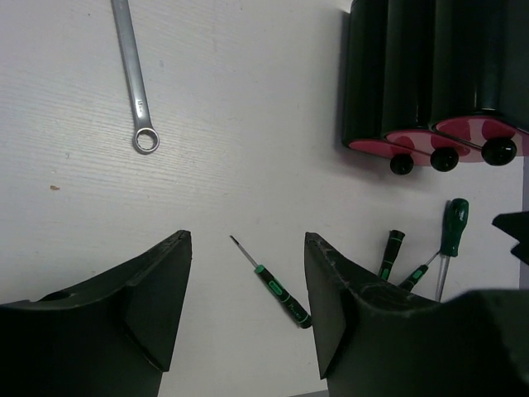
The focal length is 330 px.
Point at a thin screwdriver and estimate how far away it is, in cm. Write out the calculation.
Pixel: (456, 211)
Opposite edges: (443, 288), (458, 198)
Span in the image = sqrt((458 - 443)^2 + (288 - 198)^2) = 91 px
Real span ≈ 15.2 cm
Distance = focal length * real span / span in the image = 330 * 15.2 / 91 = 55.1 cm
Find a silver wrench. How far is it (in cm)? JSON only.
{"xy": [144, 127], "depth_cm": 30.2}
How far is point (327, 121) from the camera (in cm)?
42.2
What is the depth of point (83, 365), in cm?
6.3
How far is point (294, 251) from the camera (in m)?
0.392
